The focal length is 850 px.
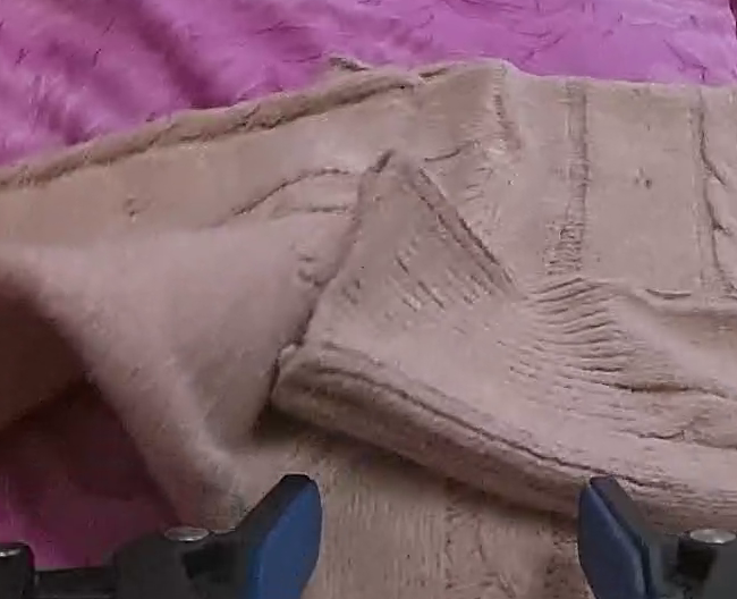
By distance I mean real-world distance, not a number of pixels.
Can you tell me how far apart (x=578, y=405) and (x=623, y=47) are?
20.5cm

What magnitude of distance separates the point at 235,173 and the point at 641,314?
0.12m

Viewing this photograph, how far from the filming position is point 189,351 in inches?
5.71

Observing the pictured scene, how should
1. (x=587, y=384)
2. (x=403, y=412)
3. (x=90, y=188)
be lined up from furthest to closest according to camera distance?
(x=90, y=188)
(x=587, y=384)
(x=403, y=412)

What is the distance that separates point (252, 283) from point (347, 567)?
0.193 ft

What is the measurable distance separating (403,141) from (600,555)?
14.5 cm

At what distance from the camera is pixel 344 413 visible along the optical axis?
0.555 ft

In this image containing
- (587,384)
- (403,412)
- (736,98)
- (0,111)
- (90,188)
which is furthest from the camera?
(736,98)

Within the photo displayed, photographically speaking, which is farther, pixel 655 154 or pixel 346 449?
pixel 655 154

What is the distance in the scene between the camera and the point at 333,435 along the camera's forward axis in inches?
7.03

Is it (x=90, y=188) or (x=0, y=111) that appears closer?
(x=90, y=188)

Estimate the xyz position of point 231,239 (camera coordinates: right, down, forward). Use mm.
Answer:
(-28, -12, 171)

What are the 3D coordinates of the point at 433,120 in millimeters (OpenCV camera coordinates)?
(20, -56, 263)

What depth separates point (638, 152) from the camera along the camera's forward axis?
270 millimetres

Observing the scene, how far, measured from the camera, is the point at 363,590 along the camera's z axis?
0.16m

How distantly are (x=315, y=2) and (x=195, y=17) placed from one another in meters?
0.05

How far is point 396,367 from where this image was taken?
6.67 inches

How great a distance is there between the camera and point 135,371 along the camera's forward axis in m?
0.14

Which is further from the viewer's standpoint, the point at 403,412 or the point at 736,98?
the point at 736,98

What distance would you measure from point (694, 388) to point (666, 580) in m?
0.11

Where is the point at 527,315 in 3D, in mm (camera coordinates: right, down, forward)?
(40, 4, 213)

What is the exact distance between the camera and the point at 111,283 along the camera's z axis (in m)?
0.14

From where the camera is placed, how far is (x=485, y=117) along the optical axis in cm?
26.6
